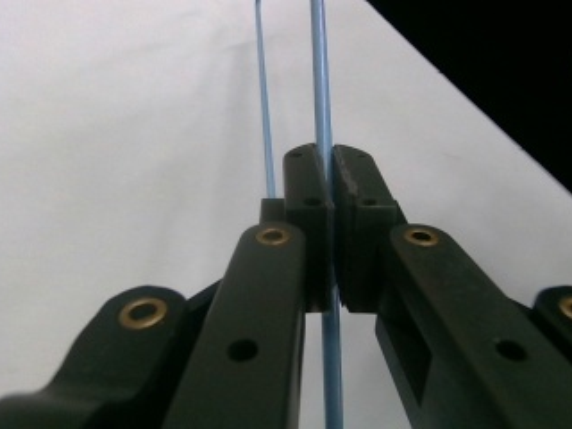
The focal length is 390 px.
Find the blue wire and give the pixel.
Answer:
(322, 99)

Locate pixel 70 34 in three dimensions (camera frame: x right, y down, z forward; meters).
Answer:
(-0.150, -0.126, 0.276)

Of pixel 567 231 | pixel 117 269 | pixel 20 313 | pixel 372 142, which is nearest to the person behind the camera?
pixel 20 313

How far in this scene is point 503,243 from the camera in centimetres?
32.1

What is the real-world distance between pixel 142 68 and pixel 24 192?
4.84 inches

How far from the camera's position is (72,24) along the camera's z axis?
0.282 metres

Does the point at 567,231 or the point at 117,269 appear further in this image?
the point at 567,231

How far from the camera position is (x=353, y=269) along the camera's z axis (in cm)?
9.0

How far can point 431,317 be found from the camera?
6.1 cm

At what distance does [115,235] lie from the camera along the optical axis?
215 millimetres

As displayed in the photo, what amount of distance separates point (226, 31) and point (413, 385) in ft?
1.104

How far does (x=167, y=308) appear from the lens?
0.065 m

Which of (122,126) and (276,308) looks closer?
(276,308)

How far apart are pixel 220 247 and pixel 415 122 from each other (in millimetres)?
237

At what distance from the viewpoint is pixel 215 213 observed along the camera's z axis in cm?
24.3

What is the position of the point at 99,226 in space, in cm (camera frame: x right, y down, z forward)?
(-10.1, 0.6, 21.5)

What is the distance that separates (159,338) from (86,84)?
252 millimetres

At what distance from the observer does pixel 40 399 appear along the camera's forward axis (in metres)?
0.046
